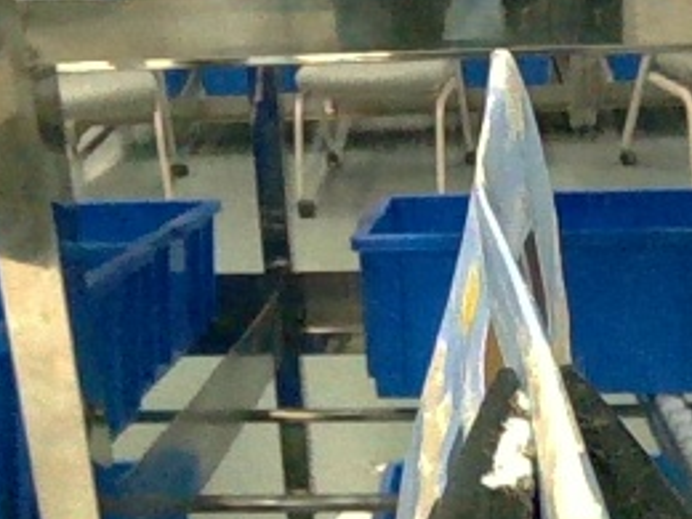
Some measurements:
Give the 3D distance separating the point at (x=49, y=176) and the point at (x=605, y=509).
Answer:
0.584 m
Let me know whether the point at (x=557, y=14) is farther from the camera than 1 m.
Answer:
no
What's the range from the camera to the point at (x=605, y=509)?
Answer:
0.077 m
Ranking the point at (x=541, y=472) and the point at (x=491, y=33) by distance from the camera, which comes out farther?
Answer:
the point at (x=491, y=33)
Tell me how far into the scene the point at (x=30, y=131) sits, measured from the camera.
Answer:
0.607 m
Need depth of the point at (x=49, y=176) from the camera.
Answer:
0.626 m
Camera-to-point at (x=83, y=373) range?
Answer:
0.672 m
